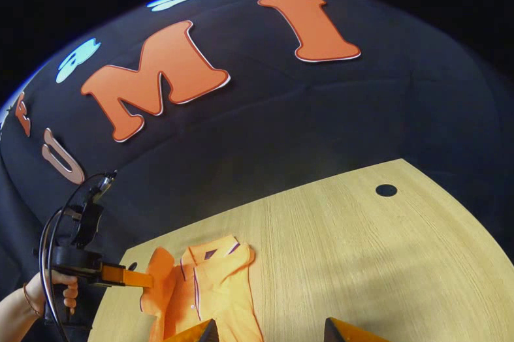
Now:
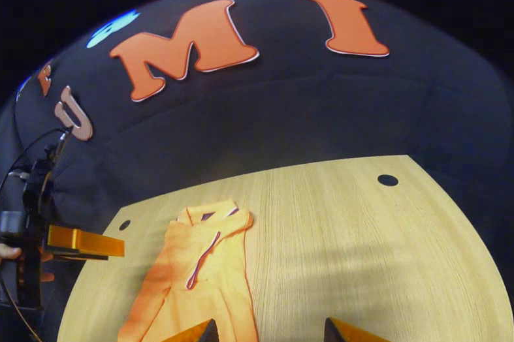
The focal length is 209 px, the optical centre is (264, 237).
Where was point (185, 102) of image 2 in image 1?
[167, 138]
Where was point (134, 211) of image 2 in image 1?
[140, 252]
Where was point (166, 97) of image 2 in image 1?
[148, 135]
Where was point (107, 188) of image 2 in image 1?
[110, 232]
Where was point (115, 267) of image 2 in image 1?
[128, 308]
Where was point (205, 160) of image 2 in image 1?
[200, 194]
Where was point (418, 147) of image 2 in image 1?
[411, 148]
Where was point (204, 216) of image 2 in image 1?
[206, 254]
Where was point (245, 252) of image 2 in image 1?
[251, 288]
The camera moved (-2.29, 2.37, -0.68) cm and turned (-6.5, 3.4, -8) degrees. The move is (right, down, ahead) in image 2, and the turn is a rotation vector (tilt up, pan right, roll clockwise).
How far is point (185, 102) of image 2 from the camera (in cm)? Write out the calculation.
In image 1: (167, 138)
Lens distortion: too large to triangulate
Depth by eye: about 39.6 cm
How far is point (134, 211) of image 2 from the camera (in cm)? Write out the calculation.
In image 1: (140, 252)
Lens distortion: too large to triangulate
Depth by eye: about 68.3 cm
